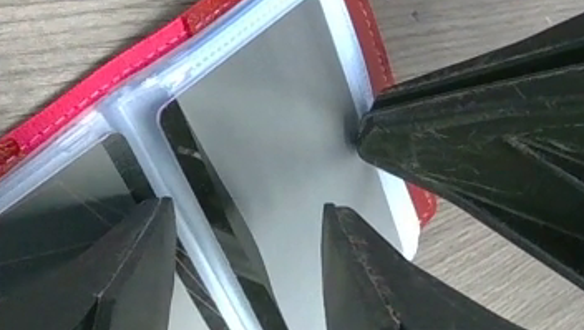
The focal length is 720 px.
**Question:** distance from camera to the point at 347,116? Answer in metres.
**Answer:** 0.191 m.

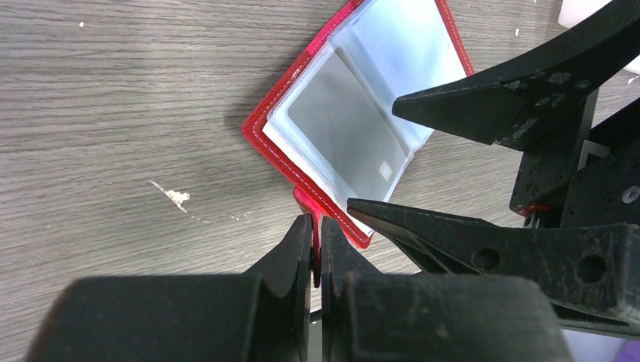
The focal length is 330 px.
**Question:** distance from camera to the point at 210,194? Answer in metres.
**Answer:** 0.173 m.

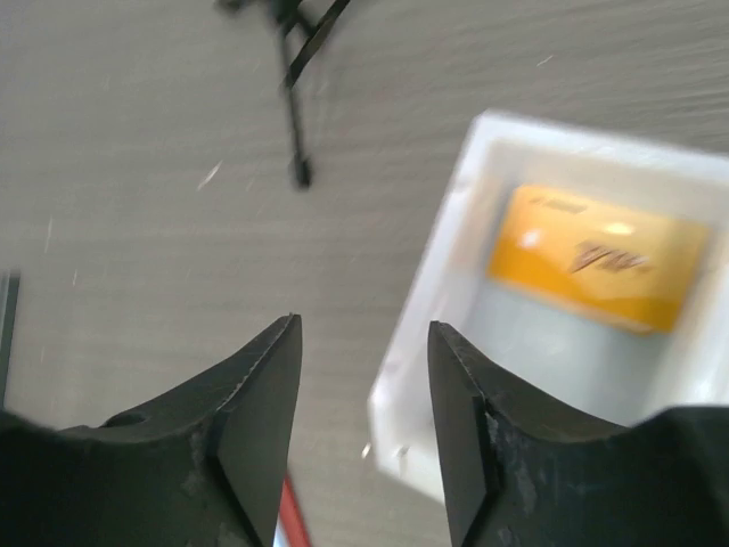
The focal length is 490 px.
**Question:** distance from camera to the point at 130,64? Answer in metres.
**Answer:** 0.455 m.

